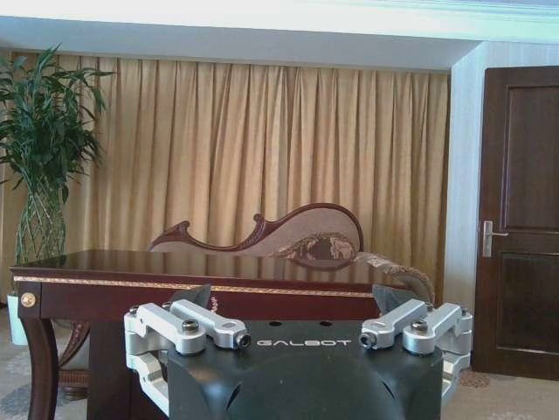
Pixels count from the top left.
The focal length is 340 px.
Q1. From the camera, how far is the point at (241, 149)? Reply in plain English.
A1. The camera depth at the point at (241, 149) is 10.4 feet.

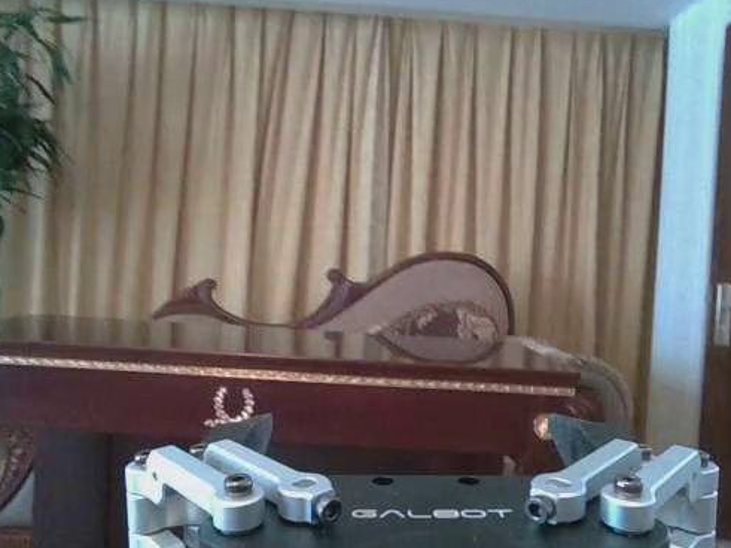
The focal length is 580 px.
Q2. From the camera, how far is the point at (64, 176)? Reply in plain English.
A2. The camera depth at the point at (64, 176) is 10.3 feet.

